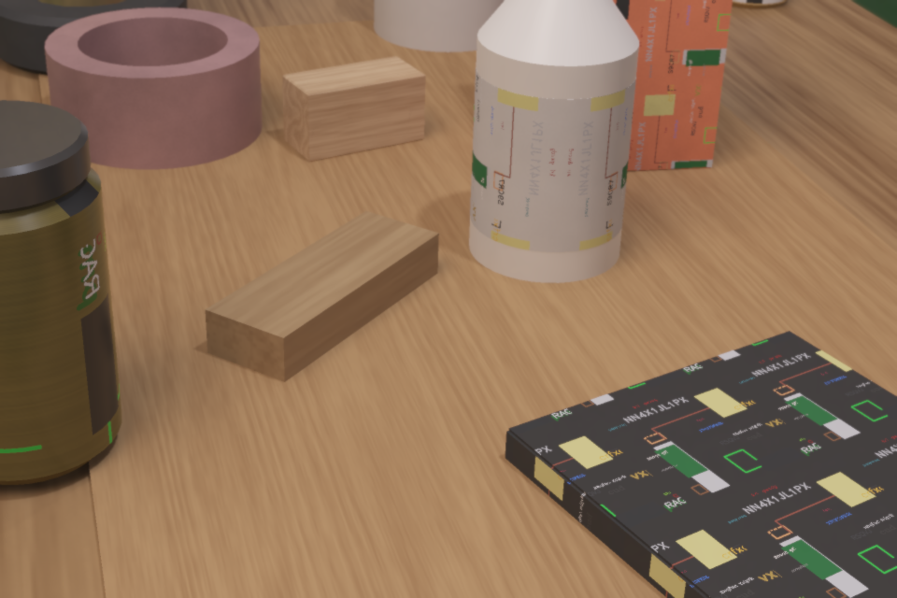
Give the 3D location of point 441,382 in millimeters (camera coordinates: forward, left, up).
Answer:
(580, 3, -32)

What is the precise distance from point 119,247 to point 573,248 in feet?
0.664

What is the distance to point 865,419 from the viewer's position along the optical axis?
54.3 centimetres

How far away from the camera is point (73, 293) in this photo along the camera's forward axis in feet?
1.599

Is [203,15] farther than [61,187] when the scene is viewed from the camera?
Yes

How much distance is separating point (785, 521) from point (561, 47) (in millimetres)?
220

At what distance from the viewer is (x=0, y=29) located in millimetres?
855

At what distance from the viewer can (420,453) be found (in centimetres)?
53.8

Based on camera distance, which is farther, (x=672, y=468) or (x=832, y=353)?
(x=832, y=353)

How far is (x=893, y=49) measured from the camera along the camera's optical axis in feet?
3.101

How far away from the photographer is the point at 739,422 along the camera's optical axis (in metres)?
0.539

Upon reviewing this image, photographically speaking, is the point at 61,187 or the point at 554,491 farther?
the point at 554,491

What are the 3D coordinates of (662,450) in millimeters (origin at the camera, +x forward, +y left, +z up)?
(522, -74, -53)

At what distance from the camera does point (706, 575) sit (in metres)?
0.463

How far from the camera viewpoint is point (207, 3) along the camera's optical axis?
3.239 ft

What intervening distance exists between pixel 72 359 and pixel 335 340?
0.430ft

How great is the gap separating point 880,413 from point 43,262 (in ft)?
0.980
